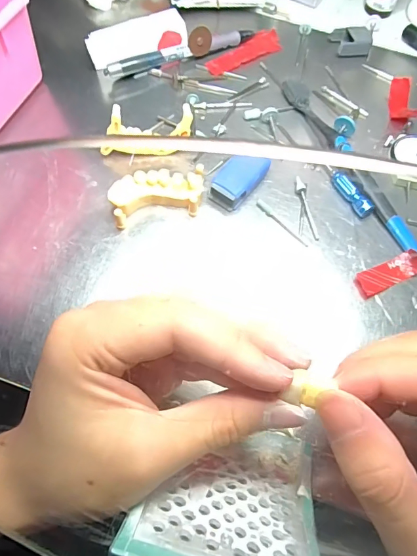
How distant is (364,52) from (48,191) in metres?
0.287

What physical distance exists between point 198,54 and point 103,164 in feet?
0.436

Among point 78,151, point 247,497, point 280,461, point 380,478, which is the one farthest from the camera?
point 78,151

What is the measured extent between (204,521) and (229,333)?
7.4 cm

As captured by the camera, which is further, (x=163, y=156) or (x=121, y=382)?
(x=163, y=156)

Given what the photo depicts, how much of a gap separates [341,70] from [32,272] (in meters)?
0.298

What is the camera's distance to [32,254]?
24.5 cm

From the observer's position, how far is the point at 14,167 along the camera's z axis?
27.1cm

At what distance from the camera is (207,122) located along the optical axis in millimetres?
302

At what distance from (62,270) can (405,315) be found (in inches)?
8.37

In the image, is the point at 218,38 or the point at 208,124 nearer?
the point at 208,124

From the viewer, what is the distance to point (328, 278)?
246 millimetres

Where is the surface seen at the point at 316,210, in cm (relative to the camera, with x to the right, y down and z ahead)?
(7.4, -4.6, 26.7)

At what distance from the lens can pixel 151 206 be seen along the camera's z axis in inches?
10.29

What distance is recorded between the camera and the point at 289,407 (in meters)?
0.144

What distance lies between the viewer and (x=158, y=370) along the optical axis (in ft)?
0.583

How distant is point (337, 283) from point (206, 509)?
0.150 meters

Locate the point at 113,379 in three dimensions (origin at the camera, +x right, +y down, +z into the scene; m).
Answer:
(-0.035, 0.037, 0.143)

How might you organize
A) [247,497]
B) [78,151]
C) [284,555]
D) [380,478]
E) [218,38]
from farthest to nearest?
[218,38], [78,151], [247,497], [284,555], [380,478]

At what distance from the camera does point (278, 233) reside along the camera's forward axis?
0.261 m

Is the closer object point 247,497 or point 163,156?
point 247,497

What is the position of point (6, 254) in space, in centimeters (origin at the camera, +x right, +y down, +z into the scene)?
(-12.5, -1.5, 24.2)

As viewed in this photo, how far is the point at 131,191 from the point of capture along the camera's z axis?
250 mm
